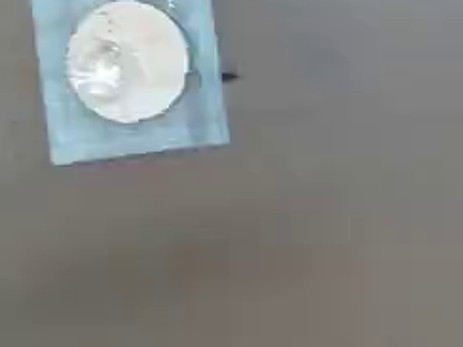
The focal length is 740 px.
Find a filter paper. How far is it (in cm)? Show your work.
Position in the image: (129, 63)
Edge pixels: (40, 76), (217, 52)
Span in the image = sqrt((217 - 40)^2 + (76 - 52)^2) = 179 px
Physical span ≈ 12.4 cm
Distance = focal length * physical span / span in the image = 740 * 12.4 / 179 = 51.3 cm
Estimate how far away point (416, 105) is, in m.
0.61
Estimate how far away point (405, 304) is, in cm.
63.6
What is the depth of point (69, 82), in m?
0.51
